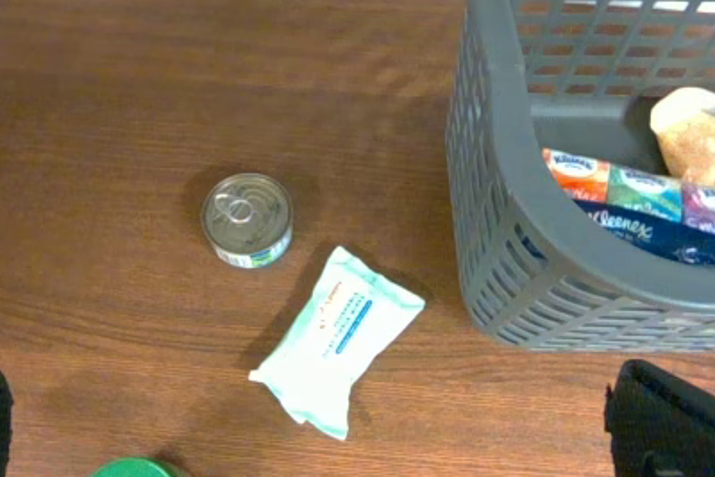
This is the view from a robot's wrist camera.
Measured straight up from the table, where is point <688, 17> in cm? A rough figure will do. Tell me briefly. It's 14 centimetres up.
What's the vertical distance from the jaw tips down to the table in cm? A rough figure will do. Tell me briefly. The drop is 37 centimetres.
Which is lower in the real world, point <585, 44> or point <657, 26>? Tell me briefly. Point <585, 44> is lower.
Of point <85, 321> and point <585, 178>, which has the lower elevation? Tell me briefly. It's point <85, 321>.
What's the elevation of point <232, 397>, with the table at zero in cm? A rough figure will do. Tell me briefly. Its height is 0 centimetres.
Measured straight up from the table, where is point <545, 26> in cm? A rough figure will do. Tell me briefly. It's 13 centimetres up.
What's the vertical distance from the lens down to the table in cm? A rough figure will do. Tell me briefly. The camera is at 47 centimetres.
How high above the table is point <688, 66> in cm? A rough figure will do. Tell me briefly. It's 9 centimetres up.
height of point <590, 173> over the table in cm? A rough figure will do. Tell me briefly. It's 9 centimetres up.
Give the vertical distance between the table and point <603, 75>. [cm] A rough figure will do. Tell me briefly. It's 7 centimetres up.
